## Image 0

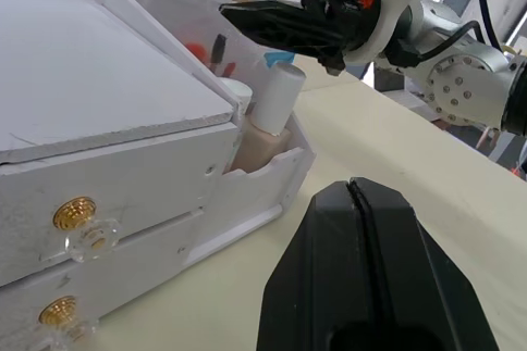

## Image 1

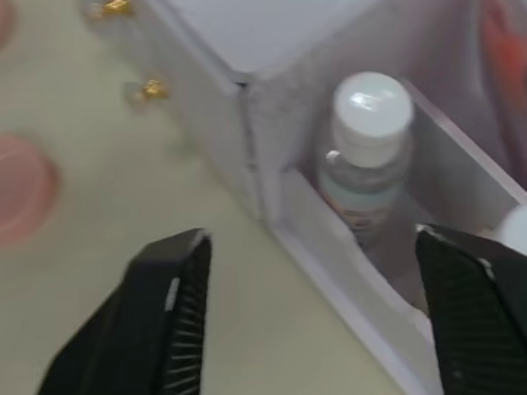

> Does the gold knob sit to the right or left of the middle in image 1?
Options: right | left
left
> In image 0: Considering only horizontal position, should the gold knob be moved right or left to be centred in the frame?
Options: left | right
right
